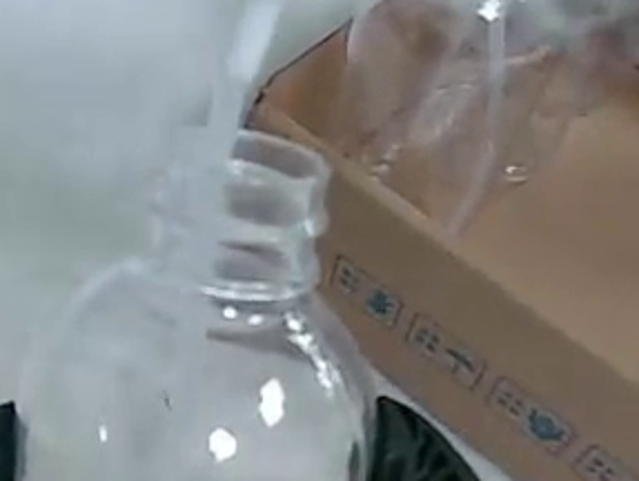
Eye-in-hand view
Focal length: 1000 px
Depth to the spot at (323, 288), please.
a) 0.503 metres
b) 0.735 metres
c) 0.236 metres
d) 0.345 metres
c

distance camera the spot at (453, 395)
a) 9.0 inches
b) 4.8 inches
a

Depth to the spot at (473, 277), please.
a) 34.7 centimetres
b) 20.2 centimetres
b

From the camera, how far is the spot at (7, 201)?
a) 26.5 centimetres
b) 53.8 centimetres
a

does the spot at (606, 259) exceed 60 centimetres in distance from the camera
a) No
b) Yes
a

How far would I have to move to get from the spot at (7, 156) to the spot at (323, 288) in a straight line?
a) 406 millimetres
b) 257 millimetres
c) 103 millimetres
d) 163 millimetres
c

